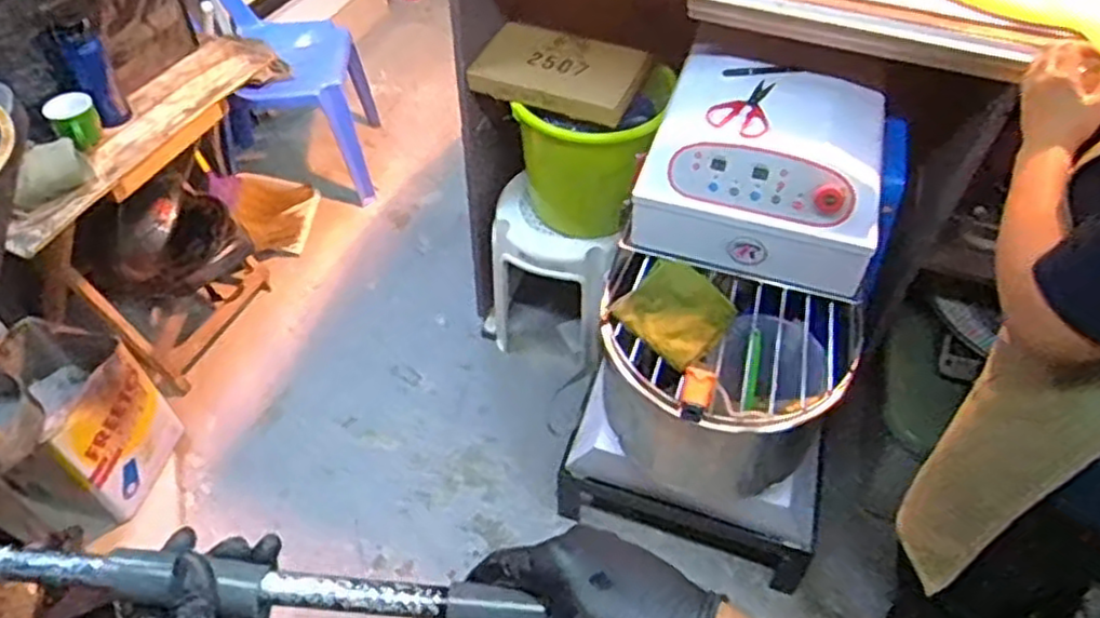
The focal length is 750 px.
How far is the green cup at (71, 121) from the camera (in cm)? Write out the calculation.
Edges: (57, 94), (95, 146)
Real size ~ 12.3 cm
Size in the image = sqrt((95 - 57)**2 + (146 - 94)**2) = 64 px
Distance from the camera = focal length * real size / size in the image = 750 * 12.3 / 64 = 144.1 cm
